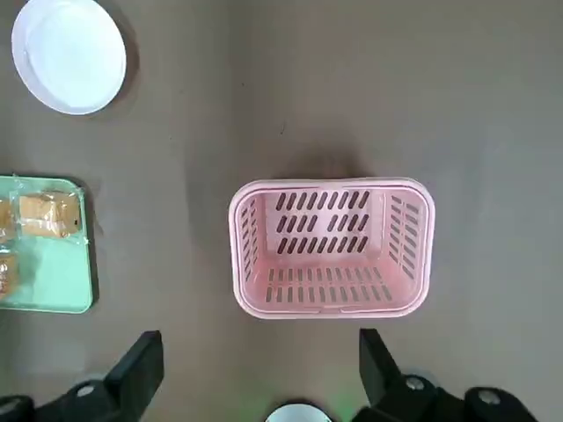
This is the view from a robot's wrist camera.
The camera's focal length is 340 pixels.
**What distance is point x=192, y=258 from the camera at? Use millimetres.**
approx. 636 millimetres

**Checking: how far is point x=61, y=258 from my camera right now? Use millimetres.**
approx. 644 millimetres

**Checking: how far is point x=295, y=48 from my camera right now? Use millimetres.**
approx. 540 millimetres

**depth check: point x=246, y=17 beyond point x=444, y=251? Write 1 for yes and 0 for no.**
0

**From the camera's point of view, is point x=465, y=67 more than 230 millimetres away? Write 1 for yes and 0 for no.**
1

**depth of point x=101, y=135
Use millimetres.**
approx. 587 millimetres

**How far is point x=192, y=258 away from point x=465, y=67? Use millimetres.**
approx. 567 millimetres

